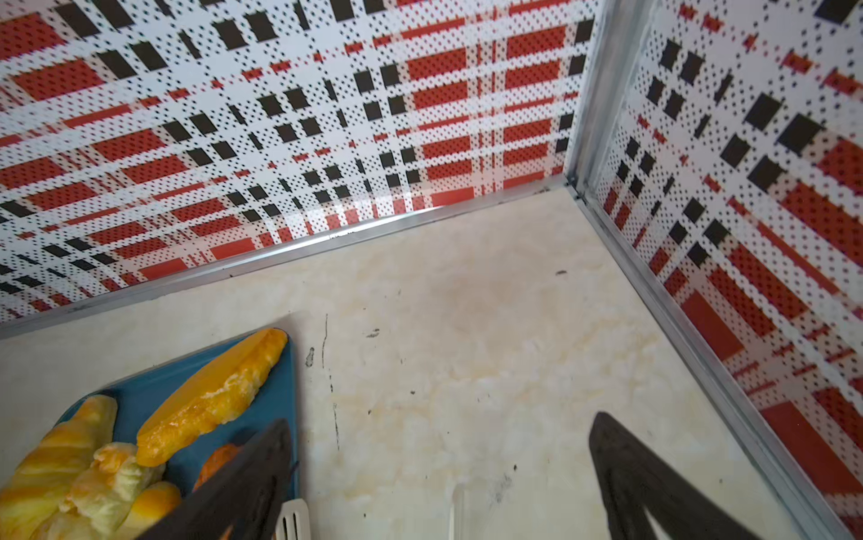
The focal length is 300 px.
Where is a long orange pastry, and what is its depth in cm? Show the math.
Position in the image: (210, 397)
Opposite edges: (195, 374), (228, 422)
Apparent size = √((228 - 195)² + (422 - 374)²) = 58 px
Physical size ≈ 5.7 cm
Distance = focal length · physical size / apparent size = 300 · 5.7 / 58 = 29.5 cm
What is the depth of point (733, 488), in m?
0.23
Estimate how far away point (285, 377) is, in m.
0.33
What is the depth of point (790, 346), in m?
0.26
